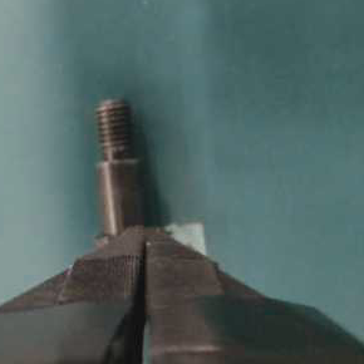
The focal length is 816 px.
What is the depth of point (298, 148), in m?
0.263
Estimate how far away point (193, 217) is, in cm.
26.5
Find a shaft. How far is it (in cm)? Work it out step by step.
Pixel: (117, 171)
Edge pixels: (98, 168), (138, 165)
Apparent size = √((138 − 98)² + (168 − 165)²) = 40 px
Actual size ≈ 1.3 cm
Distance = focal length × actual size / apparent size = 816 × 1.3 / 40 = 26.5 cm
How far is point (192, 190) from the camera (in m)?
0.264
